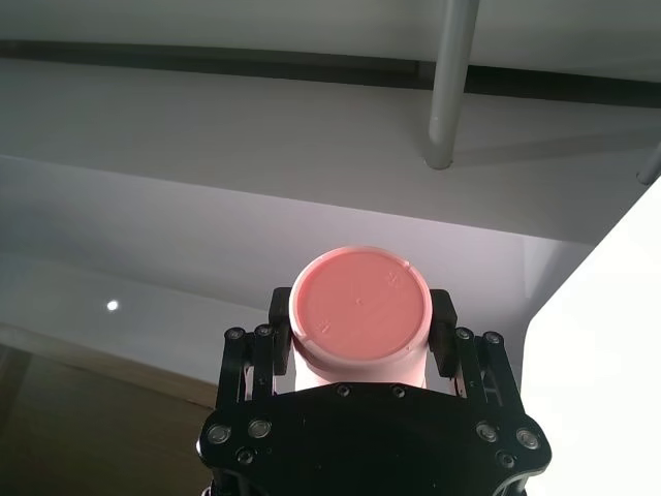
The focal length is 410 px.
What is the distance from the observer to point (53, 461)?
1106 millimetres

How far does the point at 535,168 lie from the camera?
0.727 m

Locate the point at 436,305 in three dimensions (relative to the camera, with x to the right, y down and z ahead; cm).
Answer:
(4.0, 2.1, 15.9)

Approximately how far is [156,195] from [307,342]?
0.811 meters

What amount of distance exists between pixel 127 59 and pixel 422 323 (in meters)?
1.271

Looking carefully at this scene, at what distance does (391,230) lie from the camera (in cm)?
72.8

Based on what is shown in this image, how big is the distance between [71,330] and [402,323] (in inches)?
53.02

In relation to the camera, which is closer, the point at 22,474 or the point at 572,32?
the point at 572,32

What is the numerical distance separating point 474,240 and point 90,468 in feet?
3.776

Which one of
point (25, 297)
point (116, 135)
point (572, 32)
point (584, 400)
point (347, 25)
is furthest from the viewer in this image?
point (25, 297)

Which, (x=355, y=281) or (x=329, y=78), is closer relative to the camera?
(x=355, y=281)

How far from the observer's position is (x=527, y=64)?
2.591ft

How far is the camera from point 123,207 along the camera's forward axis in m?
0.926

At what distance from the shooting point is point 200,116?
0.923 metres

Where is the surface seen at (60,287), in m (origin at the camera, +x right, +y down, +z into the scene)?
(-0.868, 0.112, 1.285)

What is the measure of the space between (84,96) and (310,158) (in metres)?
0.661

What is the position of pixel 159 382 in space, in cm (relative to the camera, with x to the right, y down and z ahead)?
(-47.2, 35.5, 110.1)

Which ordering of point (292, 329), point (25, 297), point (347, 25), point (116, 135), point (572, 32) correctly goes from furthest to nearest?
1. point (25, 297)
2. point (116, 135)
3. point (347, 25)
4. point (572, 32)
5. point (292, 329)

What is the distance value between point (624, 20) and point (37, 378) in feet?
5.458

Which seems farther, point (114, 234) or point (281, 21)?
point (114, 234)

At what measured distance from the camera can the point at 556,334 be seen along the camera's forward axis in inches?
24.45

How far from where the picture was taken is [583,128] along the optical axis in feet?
2.545

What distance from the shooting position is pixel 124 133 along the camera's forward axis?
2.995 ft
